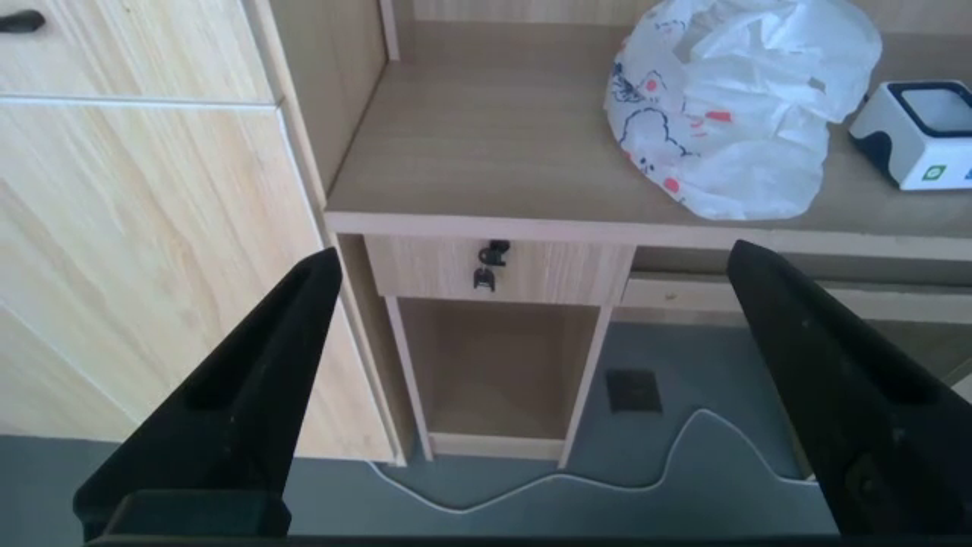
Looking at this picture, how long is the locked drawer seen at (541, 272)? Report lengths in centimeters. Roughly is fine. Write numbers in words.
Twenty-seven centimetres
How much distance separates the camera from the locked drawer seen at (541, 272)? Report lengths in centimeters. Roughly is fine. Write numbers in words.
Fifty-three centimetres
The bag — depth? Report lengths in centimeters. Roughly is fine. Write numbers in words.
Thirty-nine centimetres
